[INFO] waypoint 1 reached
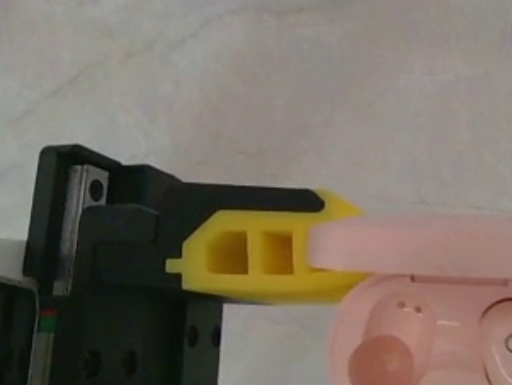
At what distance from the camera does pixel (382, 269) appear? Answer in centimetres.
11.7 cm
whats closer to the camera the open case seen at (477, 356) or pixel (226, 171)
the open case seen at (477, 356)
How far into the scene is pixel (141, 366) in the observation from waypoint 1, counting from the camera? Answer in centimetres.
18.1 cm
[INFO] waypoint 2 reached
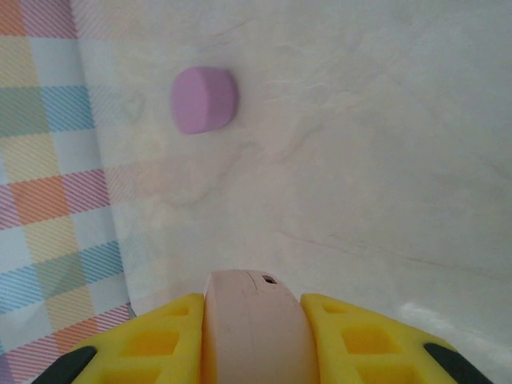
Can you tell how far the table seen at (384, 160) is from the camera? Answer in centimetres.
13.0 cm
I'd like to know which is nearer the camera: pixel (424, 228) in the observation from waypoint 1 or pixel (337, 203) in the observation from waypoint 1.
pixel (424, 228) in the observation from waypoint 1
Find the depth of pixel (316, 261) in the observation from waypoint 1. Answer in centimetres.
12.7 cm
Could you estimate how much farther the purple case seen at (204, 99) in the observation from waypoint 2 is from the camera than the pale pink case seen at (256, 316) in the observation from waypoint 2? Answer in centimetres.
11.7 cm
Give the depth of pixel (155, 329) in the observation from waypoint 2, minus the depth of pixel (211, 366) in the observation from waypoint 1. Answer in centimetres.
-14.2 cm
